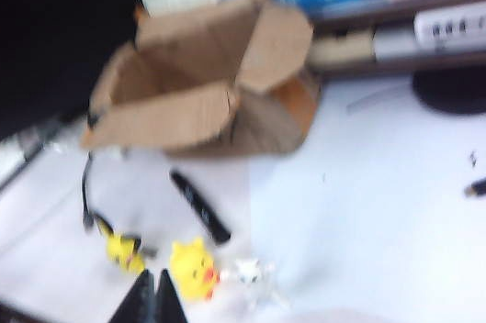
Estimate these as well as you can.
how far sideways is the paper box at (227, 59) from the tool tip Looks like 1.4 inches to the right.
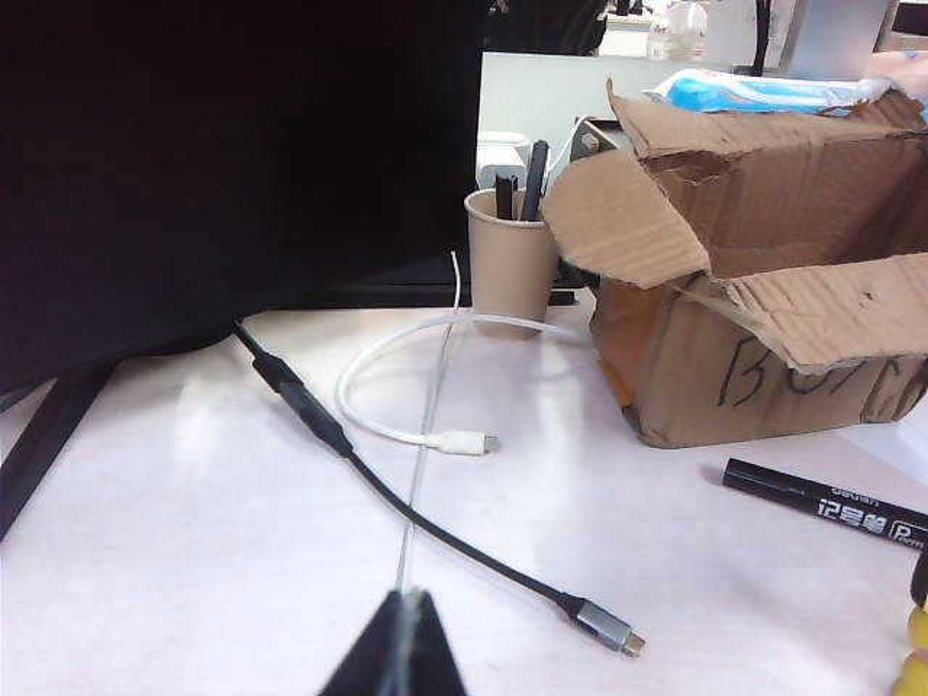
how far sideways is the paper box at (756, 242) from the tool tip Looks like 7.0 inches to the right.
